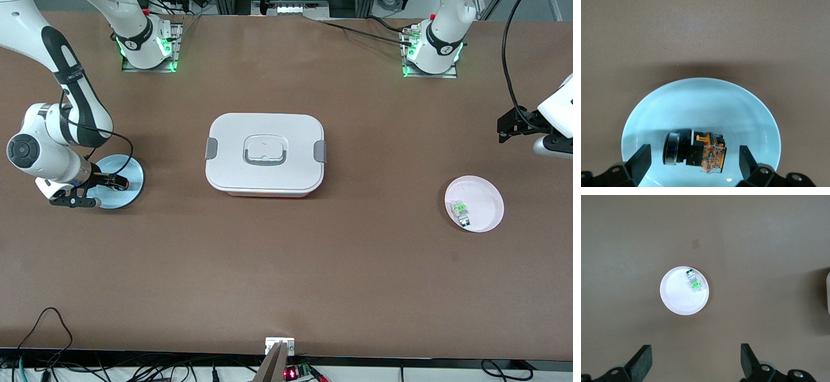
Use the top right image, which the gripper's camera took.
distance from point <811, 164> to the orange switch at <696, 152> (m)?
Approx. 0.161 m
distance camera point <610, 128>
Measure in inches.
Approx. 7.3 in
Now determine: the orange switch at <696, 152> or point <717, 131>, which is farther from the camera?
Point <717, 131>
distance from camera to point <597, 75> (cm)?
Approx. 16.8 cm
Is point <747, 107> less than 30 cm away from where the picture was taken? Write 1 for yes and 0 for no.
1
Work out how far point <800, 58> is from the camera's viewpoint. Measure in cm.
Approx. 16.5 cm
